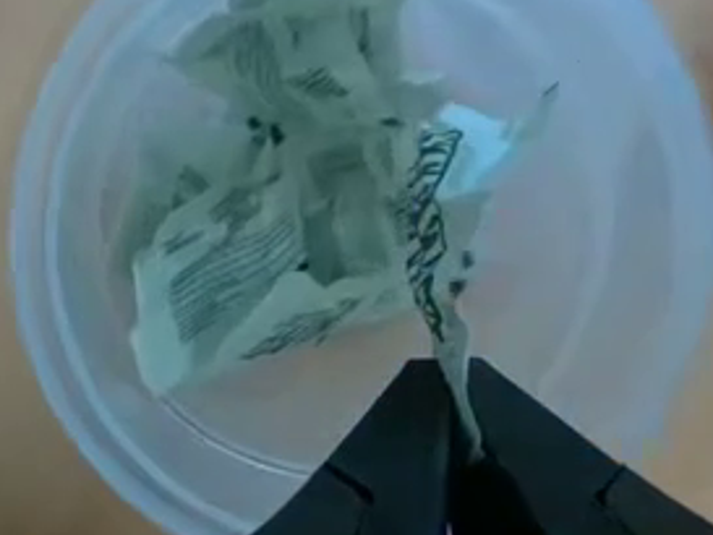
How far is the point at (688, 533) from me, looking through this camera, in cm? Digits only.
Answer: 6.4
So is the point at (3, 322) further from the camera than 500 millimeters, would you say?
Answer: no
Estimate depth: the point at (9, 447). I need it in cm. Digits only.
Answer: 20.1
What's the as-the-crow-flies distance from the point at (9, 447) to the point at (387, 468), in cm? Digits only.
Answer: 15.7
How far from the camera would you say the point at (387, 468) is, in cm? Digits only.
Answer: 7.3
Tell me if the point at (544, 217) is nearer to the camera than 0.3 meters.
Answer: yes
